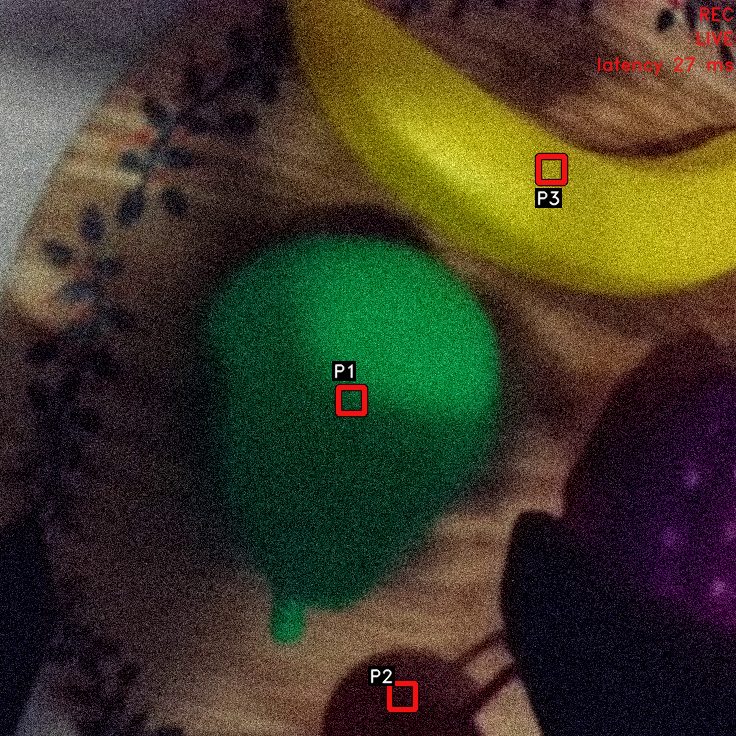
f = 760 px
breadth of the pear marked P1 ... 6 cm.
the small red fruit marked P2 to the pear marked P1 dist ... 11 cm.
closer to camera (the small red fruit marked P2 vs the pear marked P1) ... The pear.
